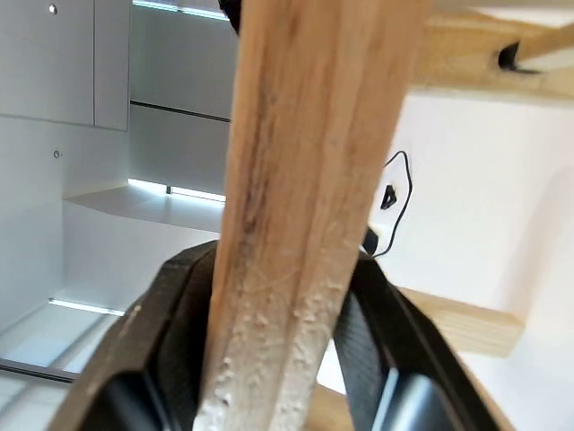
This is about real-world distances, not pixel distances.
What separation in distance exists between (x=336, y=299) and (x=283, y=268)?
0.015 meters

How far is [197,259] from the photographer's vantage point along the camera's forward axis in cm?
7.4

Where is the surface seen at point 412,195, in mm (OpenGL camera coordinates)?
(197, 53, -411)

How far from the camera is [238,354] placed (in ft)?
0.212

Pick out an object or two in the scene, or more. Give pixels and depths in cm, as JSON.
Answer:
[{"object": "leg", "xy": [305, 180], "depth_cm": 5.7}]

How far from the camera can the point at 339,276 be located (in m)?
0.062

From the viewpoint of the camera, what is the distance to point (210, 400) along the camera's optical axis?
0.067 meters

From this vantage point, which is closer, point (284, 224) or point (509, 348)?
point (284, 224)

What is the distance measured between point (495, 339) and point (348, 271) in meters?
0.217

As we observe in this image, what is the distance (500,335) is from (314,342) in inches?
8.50

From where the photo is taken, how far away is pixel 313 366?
69 mm

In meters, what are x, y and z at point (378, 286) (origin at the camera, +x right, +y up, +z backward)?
(0.024, -0.014, -0.069)

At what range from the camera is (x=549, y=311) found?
7.70 inches

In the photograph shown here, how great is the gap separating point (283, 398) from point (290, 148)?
62 mm

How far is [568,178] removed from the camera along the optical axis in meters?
0.200

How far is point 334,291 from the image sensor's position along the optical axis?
63 millimetres
